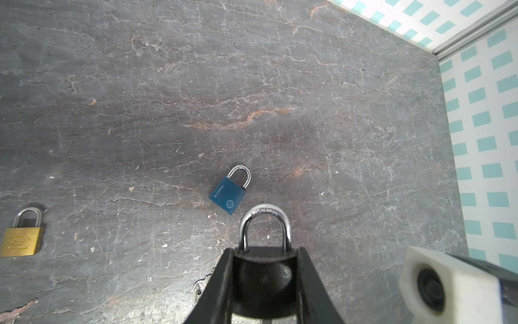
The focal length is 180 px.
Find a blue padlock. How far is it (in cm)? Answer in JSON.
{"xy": [227, 195], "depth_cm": 24.0}
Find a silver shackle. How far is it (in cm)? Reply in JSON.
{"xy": [236, 168], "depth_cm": 25.7}
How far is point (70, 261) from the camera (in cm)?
19.0
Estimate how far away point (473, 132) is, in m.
0.453
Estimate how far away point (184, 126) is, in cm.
25.4
